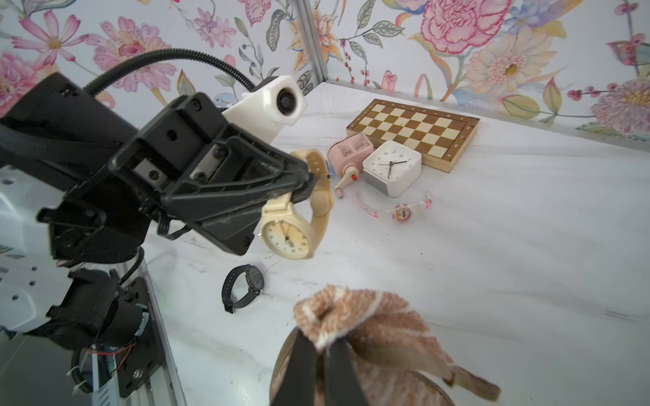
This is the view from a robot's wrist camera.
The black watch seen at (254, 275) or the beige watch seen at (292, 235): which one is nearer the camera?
beige watch

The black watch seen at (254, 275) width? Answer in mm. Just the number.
77

